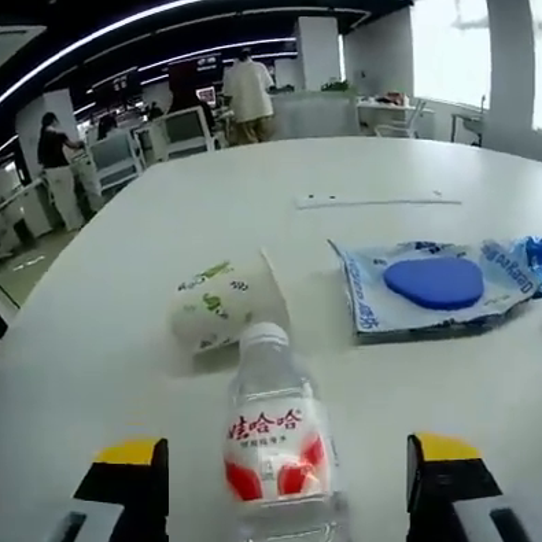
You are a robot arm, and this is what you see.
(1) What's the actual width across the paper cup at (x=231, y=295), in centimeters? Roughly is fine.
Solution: 8 centimeters
